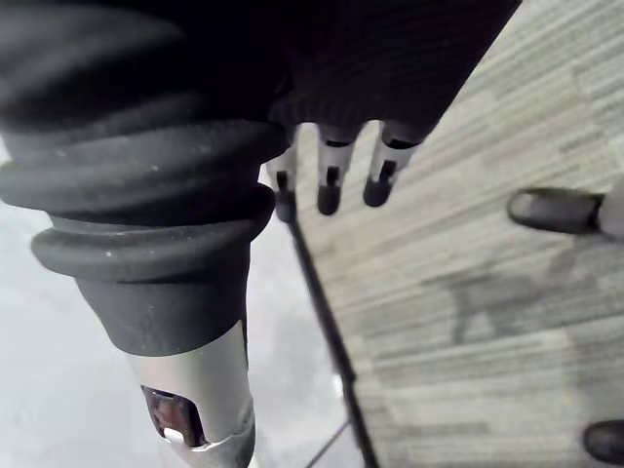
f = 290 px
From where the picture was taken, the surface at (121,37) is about 36 mm away.
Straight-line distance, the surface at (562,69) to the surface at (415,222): 328 mm.
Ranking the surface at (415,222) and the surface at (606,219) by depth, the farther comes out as the surface at (415,222).
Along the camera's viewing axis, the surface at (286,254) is 671 mm out.
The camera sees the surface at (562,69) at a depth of 463 mm.
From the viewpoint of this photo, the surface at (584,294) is 455 mm away.
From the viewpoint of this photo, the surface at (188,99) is 44 mm away.
